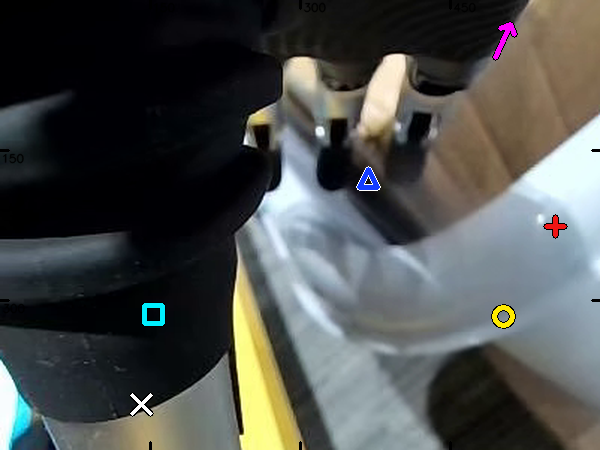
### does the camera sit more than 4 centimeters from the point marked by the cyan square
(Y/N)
Y

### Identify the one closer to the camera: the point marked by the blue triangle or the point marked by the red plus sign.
the point marked by the red plus sign

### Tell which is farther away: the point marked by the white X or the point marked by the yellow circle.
the point marked by the yellow circle

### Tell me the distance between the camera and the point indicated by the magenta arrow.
roughly 8.5 centimeters

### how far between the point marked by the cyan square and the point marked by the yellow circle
roughly 7.7 centimeters

